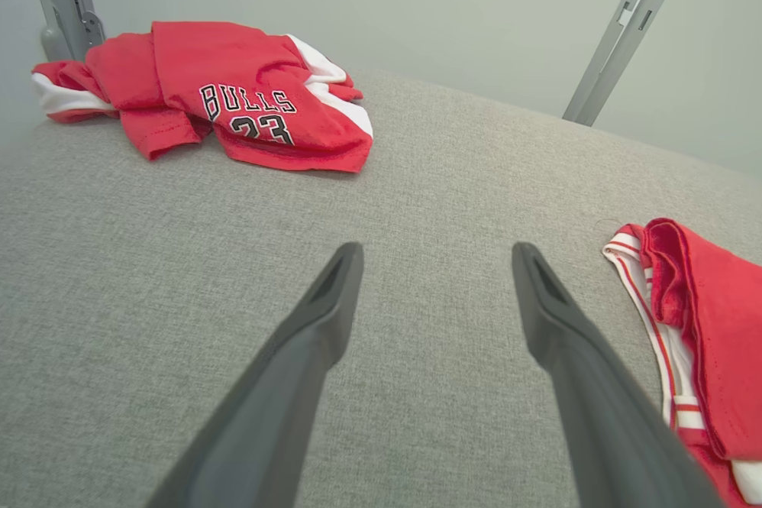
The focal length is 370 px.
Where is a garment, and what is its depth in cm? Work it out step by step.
Pixel: (189, 79)
Edge pixels: (33, 79), (353, 103)
Apparent span = sqrt((353 - 33)^2 + (103 - 79)^2) = 321 px
Physical span ≈ 23.1 cm
Depth = focal length * physical span / apparent span = 370 * 23.1 / 321 = 26.6 cm
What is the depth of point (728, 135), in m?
0.813
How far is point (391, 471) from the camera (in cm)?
16.2
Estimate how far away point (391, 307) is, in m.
0.207
